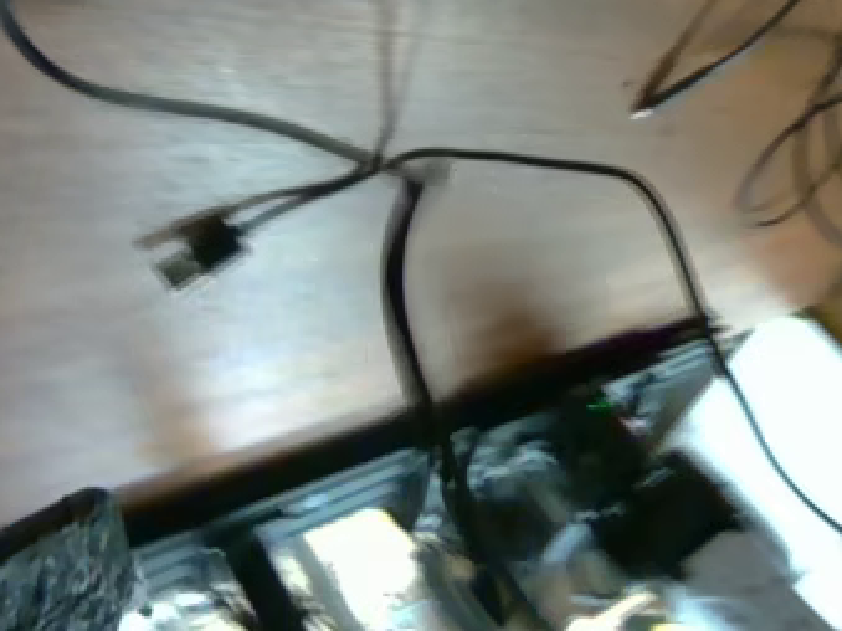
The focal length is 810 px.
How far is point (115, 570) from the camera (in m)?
0.092
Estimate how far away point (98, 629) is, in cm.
8.8
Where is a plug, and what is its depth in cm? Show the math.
Location: (209, 239)
Opposite edges: (157, 269), (237, 229)
Apparent size = √((237 - 157)² + (269 - 229)²) = 89 px
True size ≈ 3.0 cm
Depth = focal length · true size / apparent size = 810 · 3.0 / 89 = 27.3 cm
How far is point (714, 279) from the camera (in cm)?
65.6
